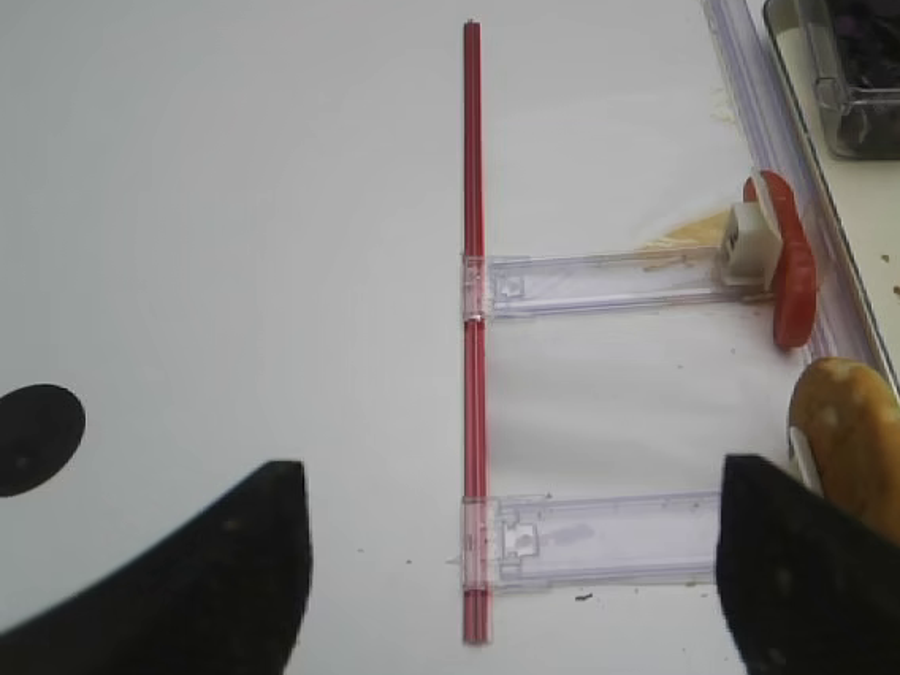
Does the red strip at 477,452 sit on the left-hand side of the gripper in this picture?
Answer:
Yes.
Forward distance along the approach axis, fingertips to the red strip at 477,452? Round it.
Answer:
8 in forward.
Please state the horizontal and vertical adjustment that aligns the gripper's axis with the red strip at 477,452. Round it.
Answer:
1 in left / 4 in down.
